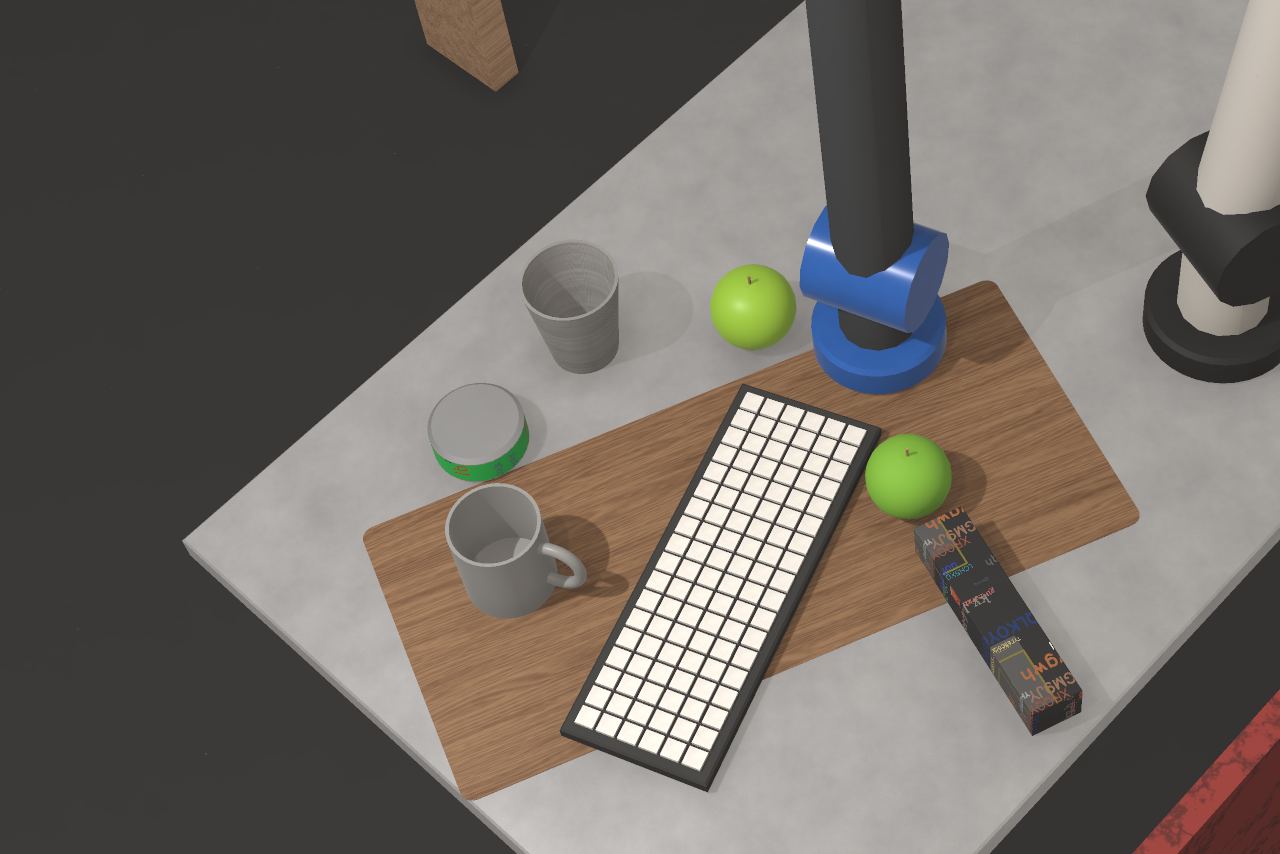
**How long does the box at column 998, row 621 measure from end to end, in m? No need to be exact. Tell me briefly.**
close to 0.2 m

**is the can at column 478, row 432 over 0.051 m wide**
yes

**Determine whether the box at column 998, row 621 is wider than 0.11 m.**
no

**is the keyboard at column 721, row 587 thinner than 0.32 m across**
yes

